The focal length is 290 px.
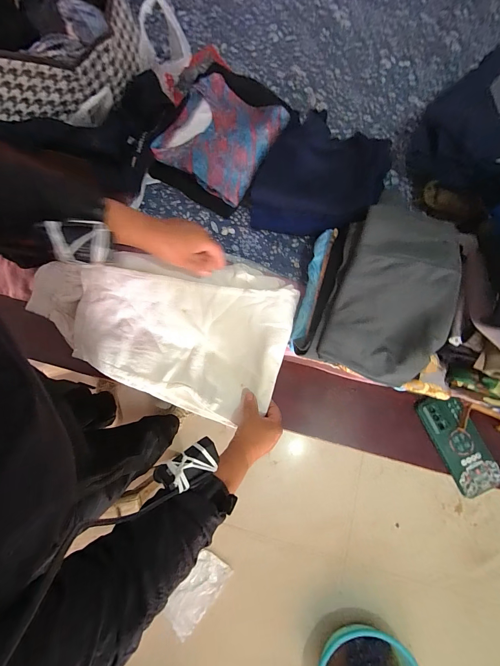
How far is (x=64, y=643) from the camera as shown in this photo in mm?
187

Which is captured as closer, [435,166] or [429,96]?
[435,166]

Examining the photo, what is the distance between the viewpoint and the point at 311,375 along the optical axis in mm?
531

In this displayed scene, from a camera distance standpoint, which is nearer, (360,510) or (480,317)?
(480,317)

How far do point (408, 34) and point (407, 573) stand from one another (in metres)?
1.725

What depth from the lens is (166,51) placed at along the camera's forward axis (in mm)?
707

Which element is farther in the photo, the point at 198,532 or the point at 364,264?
the point at 364,264

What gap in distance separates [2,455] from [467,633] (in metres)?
1.683

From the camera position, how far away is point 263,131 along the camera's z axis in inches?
21.45

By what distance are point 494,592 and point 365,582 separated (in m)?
0.465

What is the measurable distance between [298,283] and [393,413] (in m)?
0.291

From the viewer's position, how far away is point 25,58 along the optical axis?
45.8 centimetres

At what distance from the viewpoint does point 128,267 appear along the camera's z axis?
0.493m

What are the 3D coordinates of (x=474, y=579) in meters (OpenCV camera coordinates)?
(0.834, 0.919, 1.070)

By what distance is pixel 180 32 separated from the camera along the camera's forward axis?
0.588 metres

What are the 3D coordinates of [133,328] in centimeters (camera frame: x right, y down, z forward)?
(-21.1, -0.8, 52.0)

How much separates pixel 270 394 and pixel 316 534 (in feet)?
3.160

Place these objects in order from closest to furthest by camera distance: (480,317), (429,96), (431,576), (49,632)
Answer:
(49,632) < (480,317) < (429,96) < (431,576)

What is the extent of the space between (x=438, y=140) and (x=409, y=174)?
7.4cm

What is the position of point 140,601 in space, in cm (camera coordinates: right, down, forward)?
(-9.4, 23.0, 24.7)

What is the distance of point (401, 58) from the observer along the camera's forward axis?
714 mm

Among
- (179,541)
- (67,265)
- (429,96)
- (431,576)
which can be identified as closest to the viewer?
(179,541)

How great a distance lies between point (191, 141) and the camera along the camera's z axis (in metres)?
0.541
